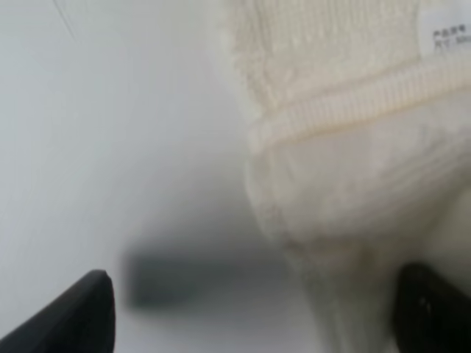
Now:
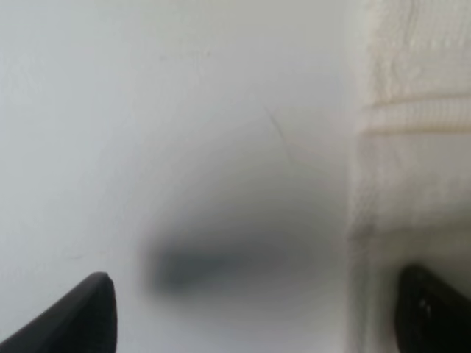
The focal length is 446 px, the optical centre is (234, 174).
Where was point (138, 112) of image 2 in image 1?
out of view
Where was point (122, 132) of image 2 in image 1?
out of view
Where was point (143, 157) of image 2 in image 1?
out of view
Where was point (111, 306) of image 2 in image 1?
on the gripper
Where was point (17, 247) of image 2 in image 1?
out of view
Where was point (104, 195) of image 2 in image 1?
out of view
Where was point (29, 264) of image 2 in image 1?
out of view
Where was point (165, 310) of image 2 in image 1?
out of view
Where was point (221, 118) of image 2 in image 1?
out of view
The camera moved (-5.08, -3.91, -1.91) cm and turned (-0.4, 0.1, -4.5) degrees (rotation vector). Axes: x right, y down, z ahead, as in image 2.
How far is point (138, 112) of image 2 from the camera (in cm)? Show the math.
Same point in image 1: out of view, so can't triangulate
Estimated depth ≈ 11.6 cm
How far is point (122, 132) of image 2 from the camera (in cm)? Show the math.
Same point in image 1: out of view, so can't triangulate
Estimated depth ≈ 11.8 cm
